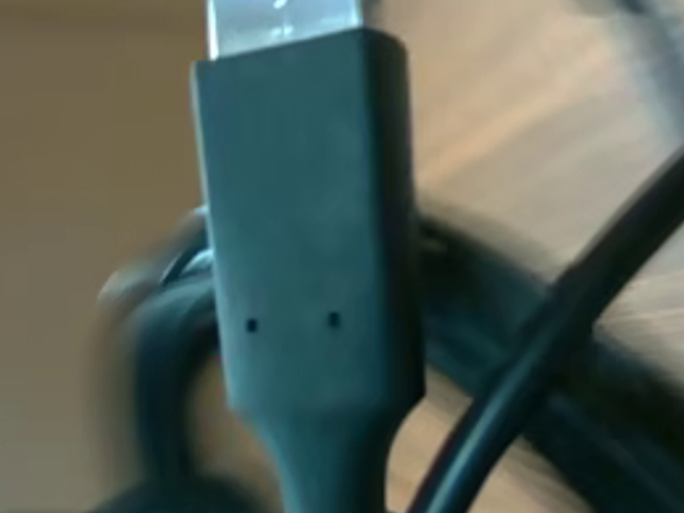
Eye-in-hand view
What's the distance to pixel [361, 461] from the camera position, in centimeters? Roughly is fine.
7 centimeters
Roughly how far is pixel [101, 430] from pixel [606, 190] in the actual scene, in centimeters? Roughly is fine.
70 centimeters
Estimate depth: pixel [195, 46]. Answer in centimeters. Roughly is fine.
95 centimeters
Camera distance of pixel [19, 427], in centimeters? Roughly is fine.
90 centimeters
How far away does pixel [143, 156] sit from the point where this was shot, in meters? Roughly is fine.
0.93 meters
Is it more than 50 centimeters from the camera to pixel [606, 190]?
no
